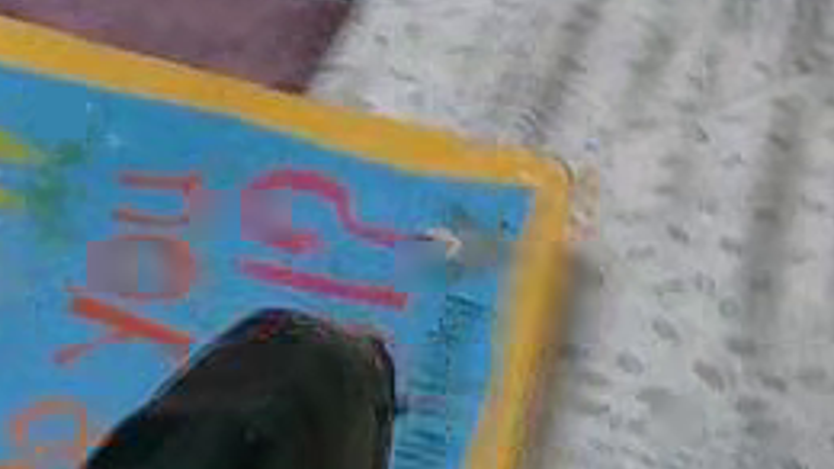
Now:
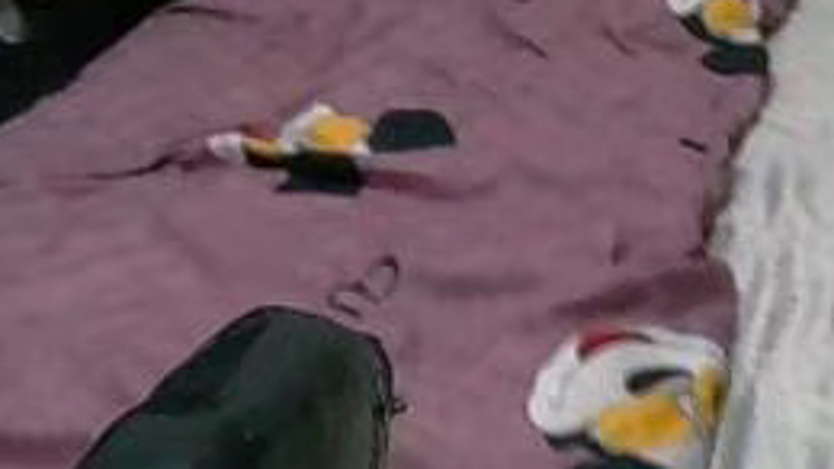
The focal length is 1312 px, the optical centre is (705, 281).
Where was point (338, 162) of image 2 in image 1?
out of view
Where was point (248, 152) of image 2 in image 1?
out of view
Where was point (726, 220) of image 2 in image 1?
out of view
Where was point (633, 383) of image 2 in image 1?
out of view
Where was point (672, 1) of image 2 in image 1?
out of view
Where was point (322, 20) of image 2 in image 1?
out of view
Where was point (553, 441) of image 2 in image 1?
out of view
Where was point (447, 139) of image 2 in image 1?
out of view
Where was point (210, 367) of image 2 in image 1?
on the gripper
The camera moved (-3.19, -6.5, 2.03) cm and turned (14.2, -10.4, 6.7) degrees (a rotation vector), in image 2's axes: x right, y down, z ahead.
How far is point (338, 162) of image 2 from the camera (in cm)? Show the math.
Match in image 1: out of view, so can't triangulate
Estimated depth ≈ 68.0 cm
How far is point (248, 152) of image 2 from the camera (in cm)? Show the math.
Match in image 1: out of view, so can't triangulate
Estimated depth ≈ 71.2 cm
